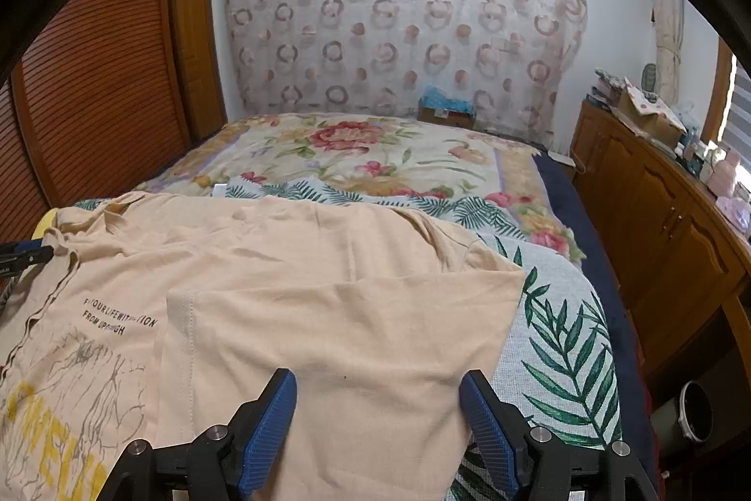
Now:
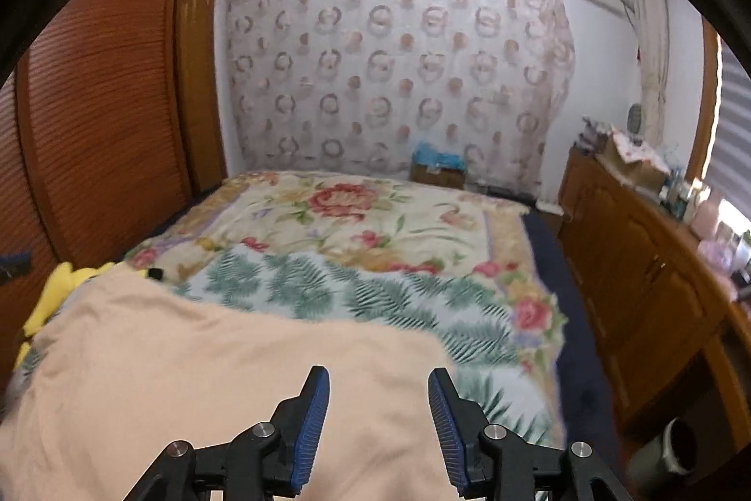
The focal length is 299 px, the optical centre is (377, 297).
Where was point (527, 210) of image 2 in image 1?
[539, 153]
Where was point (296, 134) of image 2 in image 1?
[299, 82]
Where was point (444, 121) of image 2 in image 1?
[452, 67]
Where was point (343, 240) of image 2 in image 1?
[346, 169]
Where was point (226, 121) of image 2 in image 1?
[226, 74]
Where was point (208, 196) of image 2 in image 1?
[207, 140]
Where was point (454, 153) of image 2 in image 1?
[463, 99]
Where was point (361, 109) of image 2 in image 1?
[365, 56]
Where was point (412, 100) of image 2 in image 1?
[419, 46]
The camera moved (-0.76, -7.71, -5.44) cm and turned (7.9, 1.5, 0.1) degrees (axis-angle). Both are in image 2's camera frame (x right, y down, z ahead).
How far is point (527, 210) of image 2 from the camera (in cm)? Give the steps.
Match in image 1: (539, 153)
Lens distortion: too large to triangulate
Depth ≈ 113.4 cm
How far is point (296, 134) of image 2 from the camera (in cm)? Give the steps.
Match in image 1: (299, 82)
Lens distortion: too large to triangulate
Depth ≈ 174.1 cm
